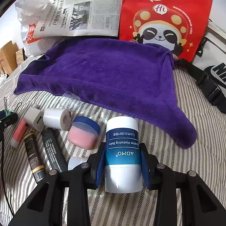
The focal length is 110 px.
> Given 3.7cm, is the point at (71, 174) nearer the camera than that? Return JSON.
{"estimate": false}
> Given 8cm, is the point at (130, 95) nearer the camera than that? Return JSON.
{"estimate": false}
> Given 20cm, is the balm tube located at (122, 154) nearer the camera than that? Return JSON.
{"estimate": true}
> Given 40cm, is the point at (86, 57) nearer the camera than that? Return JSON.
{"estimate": true}
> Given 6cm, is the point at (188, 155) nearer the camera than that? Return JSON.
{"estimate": false}
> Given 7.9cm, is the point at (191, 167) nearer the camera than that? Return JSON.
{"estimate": false}
